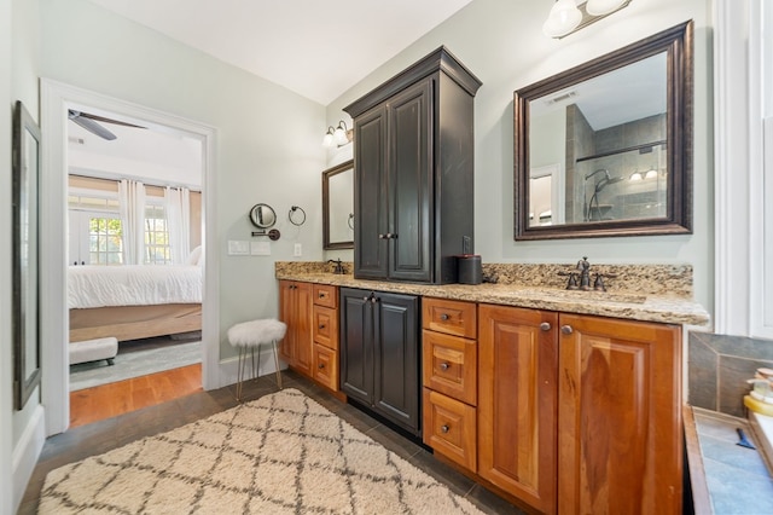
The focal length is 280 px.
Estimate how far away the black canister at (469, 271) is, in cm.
168.8
